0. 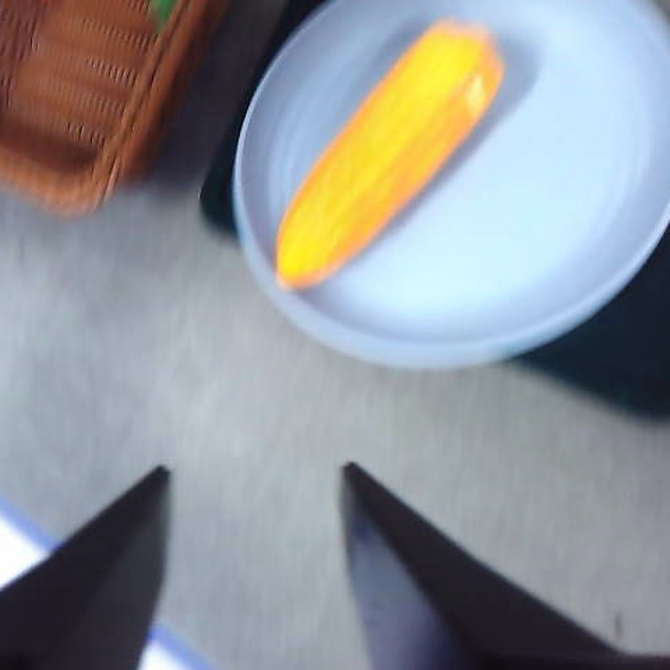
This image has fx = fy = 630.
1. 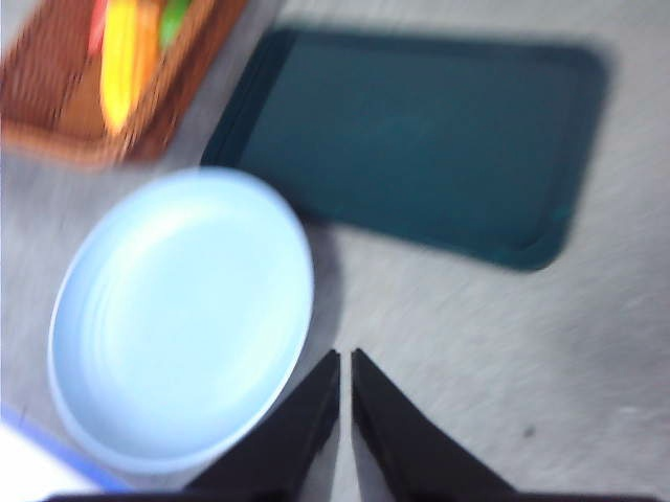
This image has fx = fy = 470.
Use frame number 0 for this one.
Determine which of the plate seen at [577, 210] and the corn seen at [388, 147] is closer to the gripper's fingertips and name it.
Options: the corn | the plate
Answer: the corn
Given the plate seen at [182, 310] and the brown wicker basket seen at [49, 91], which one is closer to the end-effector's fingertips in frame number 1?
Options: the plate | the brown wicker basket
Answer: the plate
